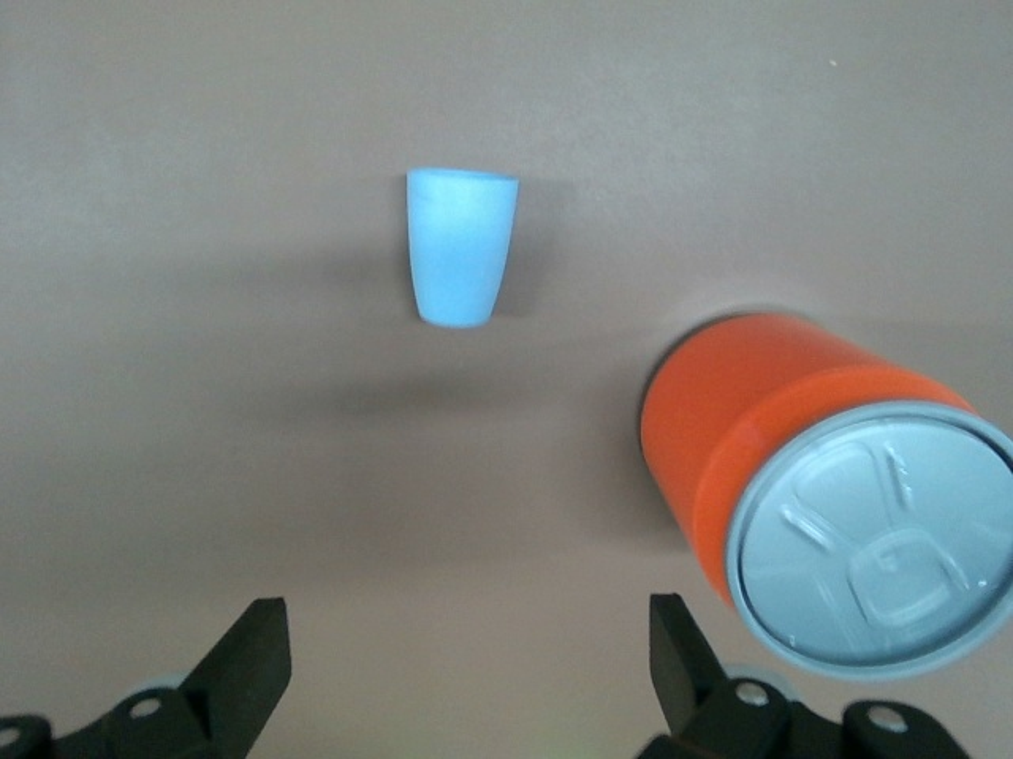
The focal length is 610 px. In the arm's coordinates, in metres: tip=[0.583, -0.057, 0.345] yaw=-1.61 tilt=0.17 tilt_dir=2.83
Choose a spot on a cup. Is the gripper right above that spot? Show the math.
Cup: pixel (459, 209)
Spot straight below the gripper: (511, 337)
Error right in the image: about -0.030 m
Error up in the image: about 0.102 m
Image right, in the arm's axes = (cos(yaw), sin(yaw)) = (cos(-1.61), sin(-1.61)) = (-0.039, -0.999)
Image up, in the arm's axes = (-sin(yaw), cos(yaw)) = (0.999, -0.039)
Move = error right * image right + error up * image up = -0.030 * (-0.039, -0.999) + 0.102 * (0.999, -0.039) = (0.103, 0.026) m
Target = tip + move = (0.583, -0.057) + (0.103, 0.026) = (0.686, -0.031) m
Distance to move = sqrt(0.103^2 + 0.026^2) = 0.106 m
Lined up (within 0.02 m)? 0.106 >= 0.02, so no
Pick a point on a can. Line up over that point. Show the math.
Can: pixel (834, 486)
Spot straight below the gripper: (511, 337)
Error right in the image: about 0.173 m
Error up in the image: about -0.038 m
Image right, in the arm's axes = (cos(yaw), sin(yaw)) = (cos(-1.61), sin(-1.61)) = (-0.039, -0.999)
Image up, in the arm's axes = (-sin(yaw), cos(yaw)) = (0.999, -0.039)
Move = error right * image right + error up * image up = 0.173 * (-0.039, -0.999) + (-0.038) * (0.999, -0.039) = (-0.045, -0.171) m
Target = tip + move = (0.583, -0.057) + (-0.045, -0.171) = (0.538, -0.228) m
Distance to move = sqrt((-0.045)^2 + (-0.171)^2) = 0.177 m
Already lined up (within 0.02 m)? 0.177 >= 0.02, so no
